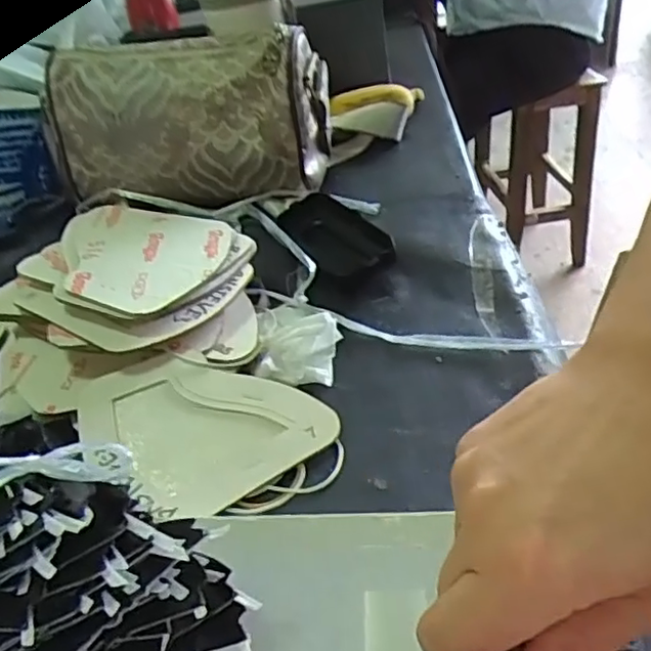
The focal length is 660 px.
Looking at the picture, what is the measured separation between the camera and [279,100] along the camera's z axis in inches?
20.74

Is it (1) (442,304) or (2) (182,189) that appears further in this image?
(2) (182,189)

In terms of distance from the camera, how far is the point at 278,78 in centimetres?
52.8

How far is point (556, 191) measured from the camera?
6.650 ft

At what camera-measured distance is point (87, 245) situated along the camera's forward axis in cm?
46.4

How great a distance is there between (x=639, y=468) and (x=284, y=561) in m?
0.160

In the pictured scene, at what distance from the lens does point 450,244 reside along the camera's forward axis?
0.515 metres

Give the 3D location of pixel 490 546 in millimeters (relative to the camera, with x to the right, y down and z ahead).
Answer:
(47, 63, 189)

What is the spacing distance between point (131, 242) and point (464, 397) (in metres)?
0.255

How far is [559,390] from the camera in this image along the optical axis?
0.222 metres

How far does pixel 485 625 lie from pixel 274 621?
0.109 metres

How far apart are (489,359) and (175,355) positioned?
19.6 centimetres

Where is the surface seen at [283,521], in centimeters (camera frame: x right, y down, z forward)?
(-2.0, 9.2, 30.8)

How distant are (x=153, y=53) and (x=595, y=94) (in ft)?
4.661

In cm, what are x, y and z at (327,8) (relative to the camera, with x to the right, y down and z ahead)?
(0.2, -37.8, 78.5)

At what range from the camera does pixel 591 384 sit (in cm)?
21.4

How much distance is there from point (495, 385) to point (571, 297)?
55.64 inches

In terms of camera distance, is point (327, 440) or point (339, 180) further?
point (339, 180)

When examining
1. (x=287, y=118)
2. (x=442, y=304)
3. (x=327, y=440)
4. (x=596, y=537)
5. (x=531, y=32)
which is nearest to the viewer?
(x=596, y=537)

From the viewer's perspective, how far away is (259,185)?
1.881 feet

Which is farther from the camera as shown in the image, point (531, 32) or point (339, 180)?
point (531, 32)

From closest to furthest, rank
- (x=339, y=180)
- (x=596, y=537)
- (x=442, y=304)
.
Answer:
(x=596, y=537)
(x=442, y=304)
(x=339, y=180)

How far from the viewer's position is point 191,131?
0.550m
